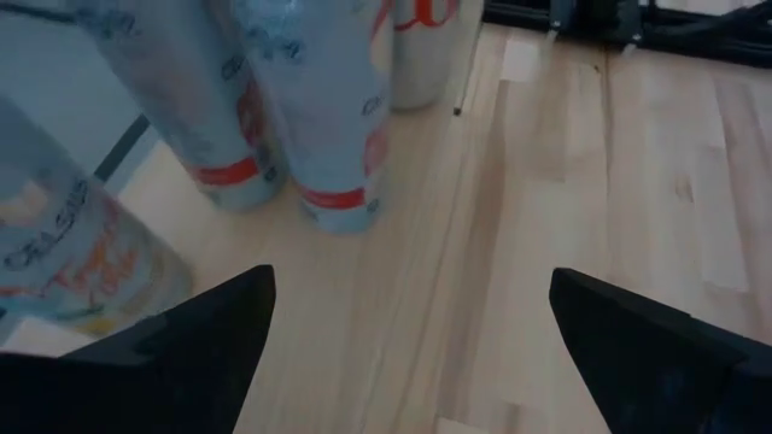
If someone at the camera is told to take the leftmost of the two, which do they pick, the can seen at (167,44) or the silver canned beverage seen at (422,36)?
the can
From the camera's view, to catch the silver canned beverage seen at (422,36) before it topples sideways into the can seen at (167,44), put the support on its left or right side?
left
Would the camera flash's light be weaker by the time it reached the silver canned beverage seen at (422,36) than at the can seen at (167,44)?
yes
